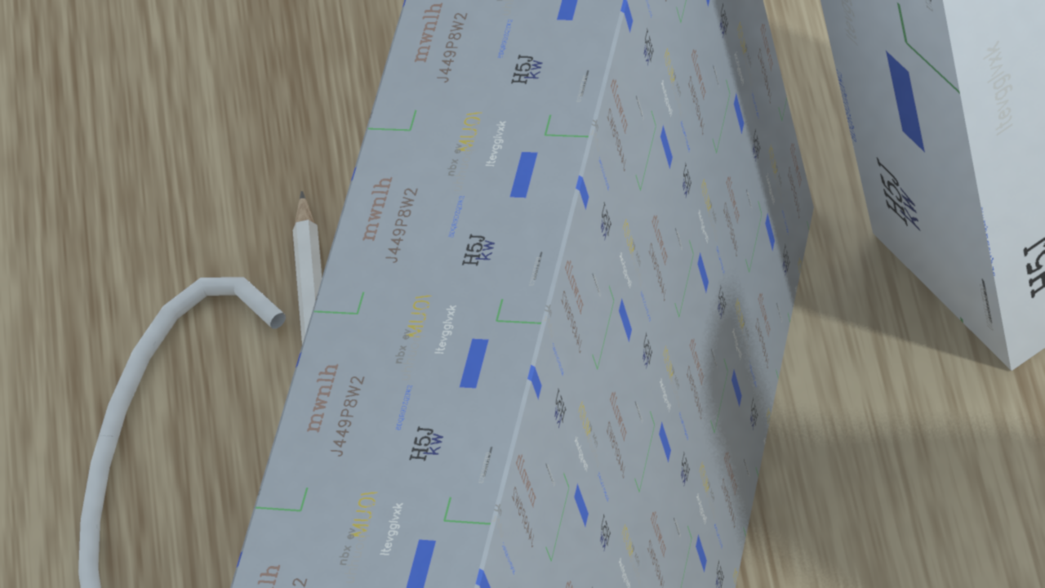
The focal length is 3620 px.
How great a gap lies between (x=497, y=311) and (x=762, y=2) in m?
0.220

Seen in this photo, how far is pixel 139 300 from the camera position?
3.774ft

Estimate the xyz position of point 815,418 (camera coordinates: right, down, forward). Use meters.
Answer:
(0.087, 0.037, 1.068)

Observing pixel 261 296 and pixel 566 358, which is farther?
pixel 261 296

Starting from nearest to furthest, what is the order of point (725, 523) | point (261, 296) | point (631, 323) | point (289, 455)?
point (289, 455)
point (631, 323)
point (725, 523)
point (261, 296)

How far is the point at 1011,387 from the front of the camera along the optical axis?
1060mm

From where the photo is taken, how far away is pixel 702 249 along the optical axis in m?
0.983

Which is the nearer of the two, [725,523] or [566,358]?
[566,358]

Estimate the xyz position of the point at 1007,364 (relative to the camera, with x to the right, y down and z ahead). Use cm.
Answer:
(14.2, 2.1, 106.2)

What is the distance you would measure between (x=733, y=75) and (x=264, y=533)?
24.6cm

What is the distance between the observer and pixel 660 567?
0.956 m

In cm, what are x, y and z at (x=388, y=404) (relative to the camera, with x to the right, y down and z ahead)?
(-3.1, 2.6, 83.9)

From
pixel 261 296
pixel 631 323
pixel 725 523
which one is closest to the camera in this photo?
pixel 631 323

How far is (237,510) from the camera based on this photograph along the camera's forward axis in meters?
1.093

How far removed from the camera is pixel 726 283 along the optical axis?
39.78 inches

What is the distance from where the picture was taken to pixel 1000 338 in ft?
3.456

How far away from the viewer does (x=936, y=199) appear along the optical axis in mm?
1030

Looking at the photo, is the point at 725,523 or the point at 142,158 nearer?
the point at 725,523

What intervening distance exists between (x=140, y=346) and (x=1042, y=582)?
0.972 ft

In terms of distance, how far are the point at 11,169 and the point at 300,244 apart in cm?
11.7

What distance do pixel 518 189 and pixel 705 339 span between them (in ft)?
0.452

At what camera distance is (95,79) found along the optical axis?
1211 mm

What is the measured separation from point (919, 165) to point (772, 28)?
14.8 centimetres
